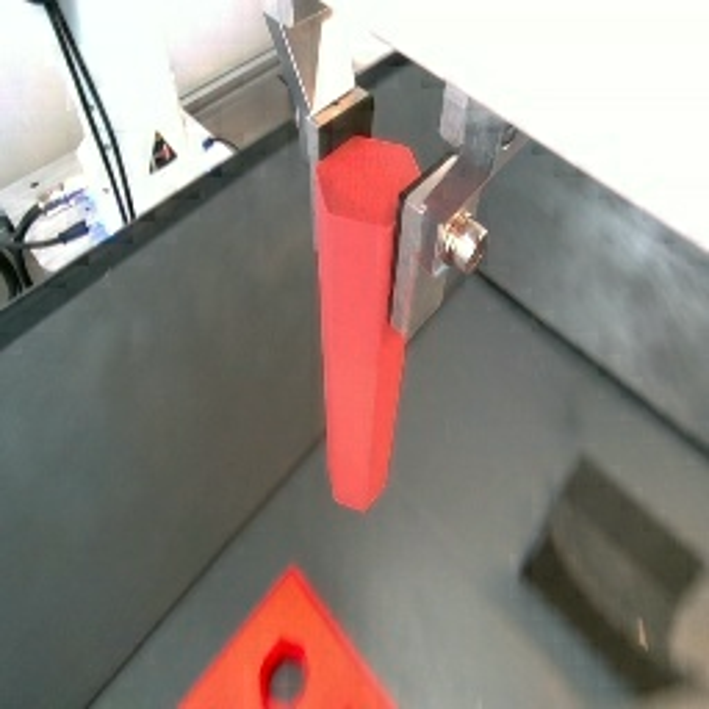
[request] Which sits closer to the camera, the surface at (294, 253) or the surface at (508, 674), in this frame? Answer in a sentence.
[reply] Comparing how far the surface at (294, 253) and the surface at (508, 674) are from the camera, the nearer is the surface at (508, 674).
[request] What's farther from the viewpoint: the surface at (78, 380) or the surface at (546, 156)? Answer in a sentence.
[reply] From the camera's viewpoint, the farther of the surface at (78, 380) and the surface at (546, 156) is the surface at (546, 156).
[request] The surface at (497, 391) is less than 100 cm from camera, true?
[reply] Yes.
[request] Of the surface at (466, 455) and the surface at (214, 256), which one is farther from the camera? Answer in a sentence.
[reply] Comparing how far the surface at (214, 256) and the surface at (466, 455) are from the camera, the farther is the surface at (466, 455).
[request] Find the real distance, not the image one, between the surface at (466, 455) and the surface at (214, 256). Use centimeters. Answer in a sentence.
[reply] The direct distance between the surface at (466, 455) and the surface at (214, 256) works out to 29.5 cm.
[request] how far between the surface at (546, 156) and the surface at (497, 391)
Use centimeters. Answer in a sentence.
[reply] The surface at (546, 156) and the surface at (497, 391) sit about 23.3 cm from each other.
